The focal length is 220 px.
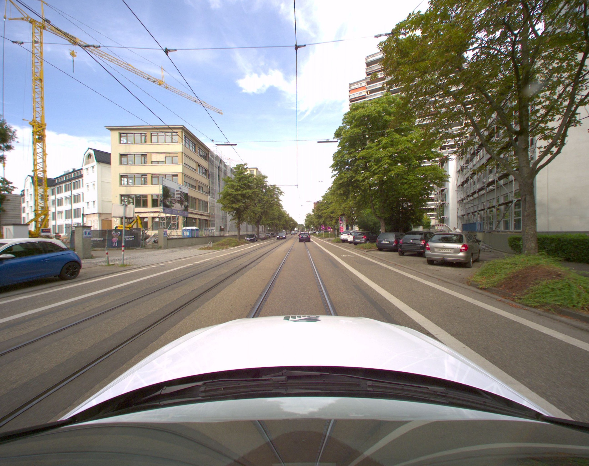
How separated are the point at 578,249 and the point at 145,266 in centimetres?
1971

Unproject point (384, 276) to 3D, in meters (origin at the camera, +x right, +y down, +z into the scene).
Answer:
(2.87, 1.49, 7.37)

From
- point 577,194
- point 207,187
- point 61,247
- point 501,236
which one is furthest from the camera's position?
point 207,187

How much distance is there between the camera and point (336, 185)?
23.3 meters

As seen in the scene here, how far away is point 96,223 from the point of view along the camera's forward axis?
159 feet

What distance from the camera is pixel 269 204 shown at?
43842mm

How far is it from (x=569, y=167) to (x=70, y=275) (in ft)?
80.6

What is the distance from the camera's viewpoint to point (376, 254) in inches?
563

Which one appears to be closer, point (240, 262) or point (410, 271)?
point (410, 271)

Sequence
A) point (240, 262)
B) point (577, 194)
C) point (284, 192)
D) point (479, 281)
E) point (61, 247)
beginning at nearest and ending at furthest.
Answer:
1. point (479, 281)
2. point (61, 247)
3. point (240, 262)
4. point (577, 194)
5. point (284, 192)

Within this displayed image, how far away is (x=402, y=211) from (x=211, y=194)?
4294 centimetres

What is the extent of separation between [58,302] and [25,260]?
2.99 metres

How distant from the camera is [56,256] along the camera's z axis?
729cm

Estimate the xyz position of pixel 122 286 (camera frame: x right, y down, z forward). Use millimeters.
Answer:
(-5183, 1589, 6471)

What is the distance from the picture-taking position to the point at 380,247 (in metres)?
16.1

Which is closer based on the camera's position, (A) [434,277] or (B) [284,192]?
(A) [434,277]

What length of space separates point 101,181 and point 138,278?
57298 mm

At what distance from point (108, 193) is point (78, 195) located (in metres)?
22.8

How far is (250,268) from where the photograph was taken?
9327 mm

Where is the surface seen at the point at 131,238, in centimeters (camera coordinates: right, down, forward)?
(-1565, 58, 2060)

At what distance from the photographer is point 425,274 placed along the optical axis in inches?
309

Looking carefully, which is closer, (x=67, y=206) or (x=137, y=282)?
(x=137, y=282)

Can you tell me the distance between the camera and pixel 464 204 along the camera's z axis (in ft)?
97.5
